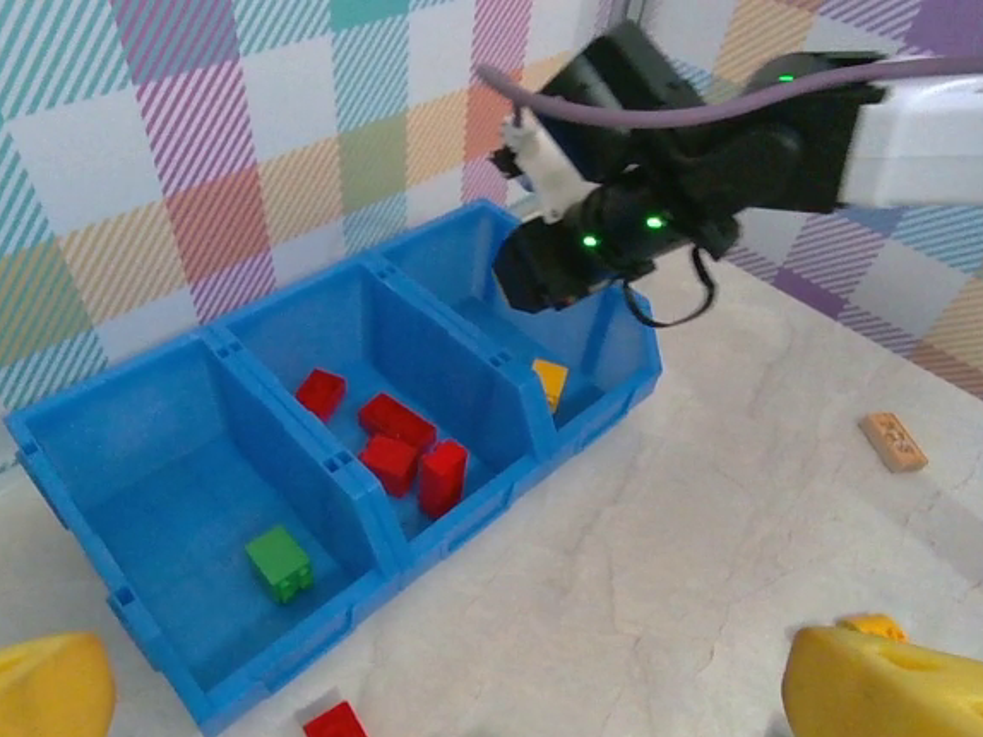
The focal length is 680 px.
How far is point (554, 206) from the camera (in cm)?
46.2
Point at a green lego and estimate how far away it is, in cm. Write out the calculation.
Pixel: (273, 552)
Endpoints: (265, 534), (298, 590)
Size in pixels = sqrt((298 - 265)^2 + (590 - 534)^2) = 65 px
True size: about 4.7 cm
Distance = focal length * true size / size in pixels = 680 * 4.7 / 65 = 49.2 cm
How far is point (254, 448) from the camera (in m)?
0.536
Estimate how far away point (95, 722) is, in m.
0.090
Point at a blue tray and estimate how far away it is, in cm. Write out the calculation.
Pixel: (182, 453)
Endpoints: (258, 302), (444, 556)
Size in pixels = sqrt((444 - 258)^2 + (556 - 302)^2) = 315 px
True size: about 24.8 cm
Distance = focal length * true size / size in pixels = 680 * 24.8 / 315 = 53.5 cm
